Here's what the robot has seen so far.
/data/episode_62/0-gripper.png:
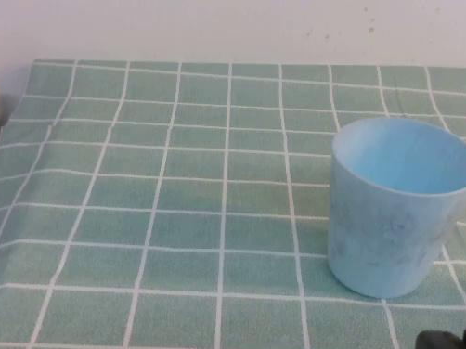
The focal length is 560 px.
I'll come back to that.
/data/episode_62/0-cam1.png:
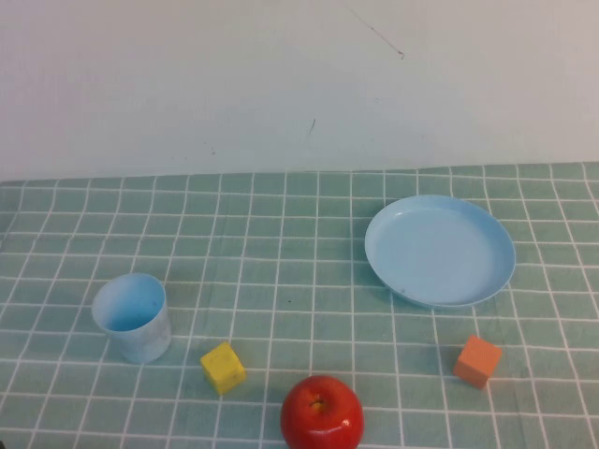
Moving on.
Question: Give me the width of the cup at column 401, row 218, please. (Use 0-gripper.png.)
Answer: It measures about 6.9 cm.

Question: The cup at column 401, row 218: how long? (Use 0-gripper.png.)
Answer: Best guess, 10.6 cm.

